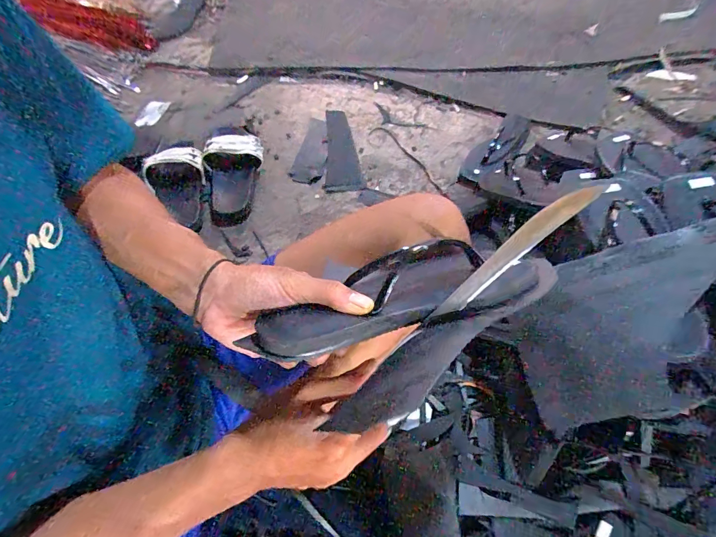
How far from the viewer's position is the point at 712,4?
1004mm

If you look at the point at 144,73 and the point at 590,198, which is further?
the point at 144,73

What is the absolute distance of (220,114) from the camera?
912mm

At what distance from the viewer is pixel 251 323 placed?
11.11 inches

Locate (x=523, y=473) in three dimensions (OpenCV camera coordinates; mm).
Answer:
(211, 260, 471)

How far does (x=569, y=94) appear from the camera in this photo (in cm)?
93.4

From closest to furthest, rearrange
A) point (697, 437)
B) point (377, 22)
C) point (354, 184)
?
1. point (697, 437)
2. point (354, 184)
3. point (377, 22)

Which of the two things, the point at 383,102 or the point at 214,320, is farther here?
the point at 383,102

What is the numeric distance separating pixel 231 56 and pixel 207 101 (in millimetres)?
193

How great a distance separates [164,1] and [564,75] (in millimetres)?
1156

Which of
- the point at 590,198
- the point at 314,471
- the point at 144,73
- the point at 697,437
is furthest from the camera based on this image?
the point at 144,73

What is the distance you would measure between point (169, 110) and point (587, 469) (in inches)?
42.81

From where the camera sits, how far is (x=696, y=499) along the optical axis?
17.28 inches

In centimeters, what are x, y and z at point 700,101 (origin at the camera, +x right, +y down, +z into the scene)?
(82.2, -40.0, 88.8)

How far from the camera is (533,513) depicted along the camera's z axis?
1.502 feet

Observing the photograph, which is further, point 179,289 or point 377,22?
point 377,22

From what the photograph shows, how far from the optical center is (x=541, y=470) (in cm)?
47.0

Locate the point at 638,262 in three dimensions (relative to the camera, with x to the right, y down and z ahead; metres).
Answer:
(0.327, -0.007, 0.430)

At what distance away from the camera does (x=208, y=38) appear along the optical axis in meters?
1.053

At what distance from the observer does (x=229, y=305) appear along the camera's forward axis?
0.279 metres

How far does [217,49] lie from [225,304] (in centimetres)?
102.8

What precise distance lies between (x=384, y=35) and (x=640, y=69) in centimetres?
69.9

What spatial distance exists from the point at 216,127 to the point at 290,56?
34.6 cm
